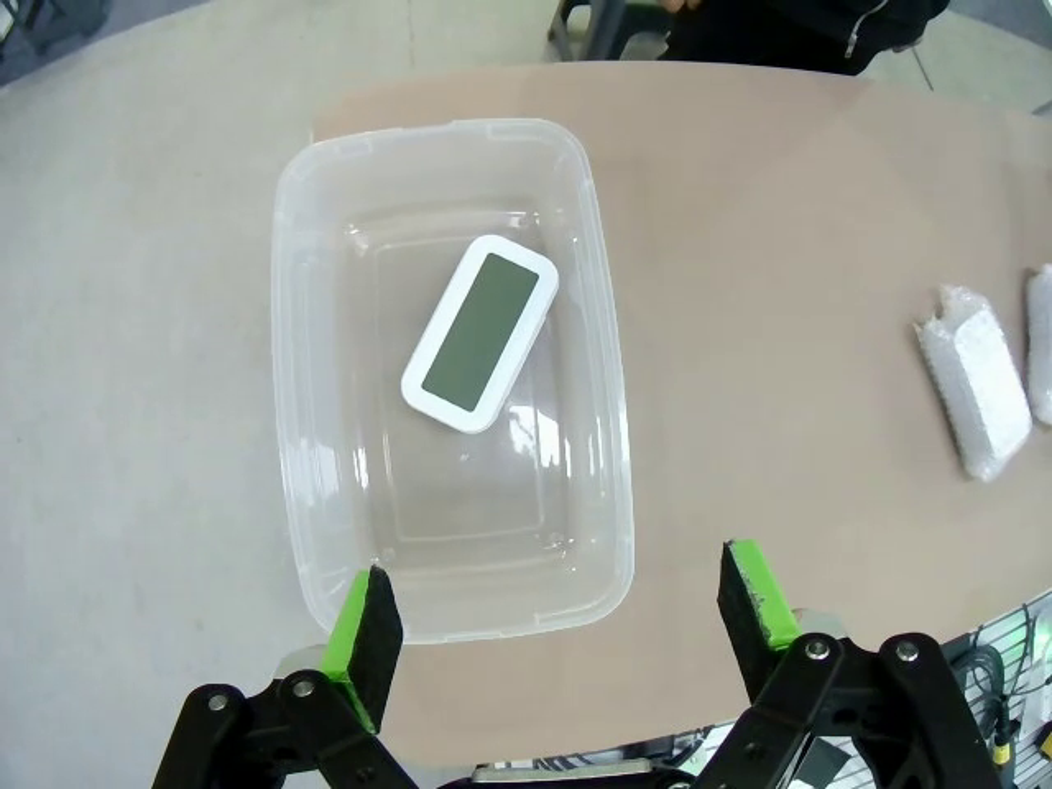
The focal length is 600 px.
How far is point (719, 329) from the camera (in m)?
0.473
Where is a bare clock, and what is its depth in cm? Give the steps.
Location: (480, 332)
Edges: (437, 420), (524, 246)
Size in the image = √((524 − 437)² + (420 − 246)²) = 195 px
Physical size ≈ 13.8 cm
Depth = focal length × physical size ÷ size in the image = 600 × 13.8 ÷ 195 = 42.5 cm
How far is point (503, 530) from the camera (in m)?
0.455
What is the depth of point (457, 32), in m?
1.391
